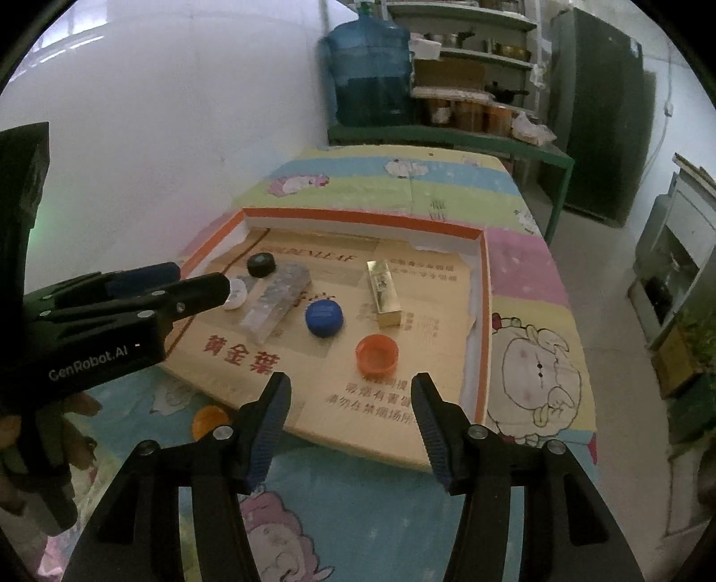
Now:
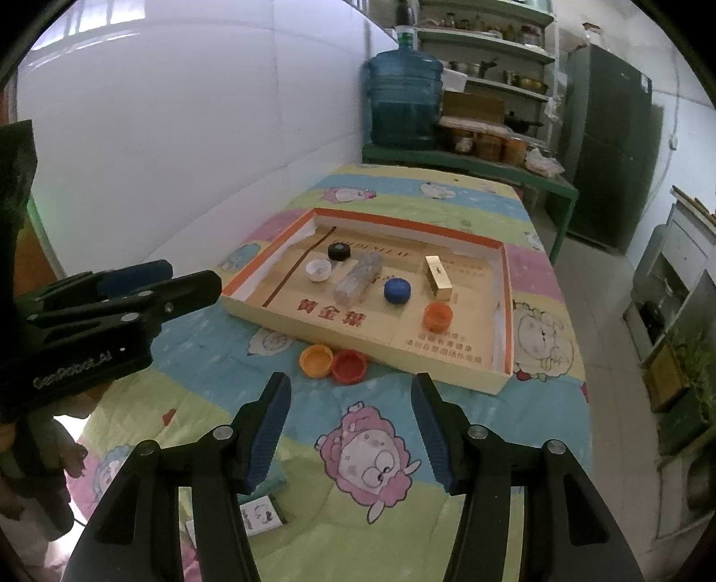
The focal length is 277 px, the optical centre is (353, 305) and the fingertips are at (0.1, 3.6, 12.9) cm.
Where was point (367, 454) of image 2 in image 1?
[266, 552]
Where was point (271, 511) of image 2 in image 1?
out of view
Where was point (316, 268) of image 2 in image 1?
[232, 291]
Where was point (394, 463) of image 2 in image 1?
[299, 567]
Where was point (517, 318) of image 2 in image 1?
[501, 344]
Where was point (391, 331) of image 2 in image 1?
[310, 382]
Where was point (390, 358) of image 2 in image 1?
[303, 425]
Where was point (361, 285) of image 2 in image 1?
[276, 313]
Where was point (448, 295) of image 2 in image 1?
[396, 319]
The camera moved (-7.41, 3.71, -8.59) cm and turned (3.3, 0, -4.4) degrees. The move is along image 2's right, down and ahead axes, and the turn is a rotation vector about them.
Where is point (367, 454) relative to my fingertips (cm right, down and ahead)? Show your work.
In image 1: (266, 552)
Lens distortion: too large to triangulate
Depth ≈ 18.8 cm
Right of the camera ≈ 1.1 cm
Down from the camera ≈ 11.3 cm
From the fingertips = (right, down, depth) - fingertips = (1.1, 11.3, 18.8) - (0.1, 3.6, 12.9) = (1.0, 7.7, 5.9) cm
Between the fingers? no
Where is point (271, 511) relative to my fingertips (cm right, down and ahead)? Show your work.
In image 1: out of view, so can't triangulate
Depth ≈ 14.5 cm
Right of the camera ≈ -5.6 cm
Down from the camera ≈ 14.1 cm
From the fingertips = (right, down, depth) - fingertips = (-5.6, 14.1, 14.5) - (0.1, 3.6, 12.9) = (-5.7, 10.5, 1.6) cm
Between the fingers? no
